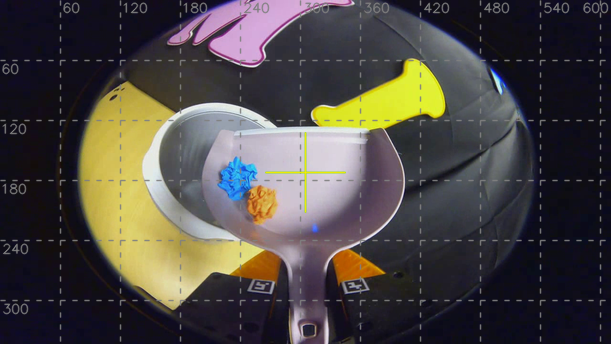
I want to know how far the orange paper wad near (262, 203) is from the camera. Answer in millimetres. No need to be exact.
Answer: By my estimate, the orange paper wad near (262, 203) is 146 millimetres from the camera.
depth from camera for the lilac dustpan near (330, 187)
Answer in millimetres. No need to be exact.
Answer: The image puts the lilac dustpan near (330, 187) at a depth of 163 millimetres.
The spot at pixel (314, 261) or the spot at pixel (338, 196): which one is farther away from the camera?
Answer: Comparing how far the spot at pixel (314, 261) and the spot at pixel (338, 196) are from the camera, the farther is the spot at pixel (338, 196).
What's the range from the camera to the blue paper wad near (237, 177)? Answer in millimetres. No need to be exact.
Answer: Along the camera's viewing axis, the blue paper wad near (237, 177) is 154 millimetres out.
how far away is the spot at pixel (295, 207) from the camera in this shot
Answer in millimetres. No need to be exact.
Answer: In this image, the depth of the spot at pixel (295, 207) is roughly 155 millimetres.
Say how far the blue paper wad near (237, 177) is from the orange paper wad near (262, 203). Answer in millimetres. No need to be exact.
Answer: Straight-line distance, the blue paper wad near (237, 177) to the orange paper wad near (262, 203): 44 millimetres.
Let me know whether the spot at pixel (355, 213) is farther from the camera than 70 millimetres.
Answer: Yes
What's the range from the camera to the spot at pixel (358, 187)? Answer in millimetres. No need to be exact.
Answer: The z-distance from the camera to the spot at pixel (358, 187) is 162 millimetres.
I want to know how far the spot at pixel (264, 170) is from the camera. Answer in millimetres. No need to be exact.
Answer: The range from the camera to the spot at pixel (264, 170) is 167 millimetres.
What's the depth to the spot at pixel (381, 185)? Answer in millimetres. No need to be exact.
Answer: The estimated depth of the spot at pixel (381, 185) from the camera is 152 millimetres.
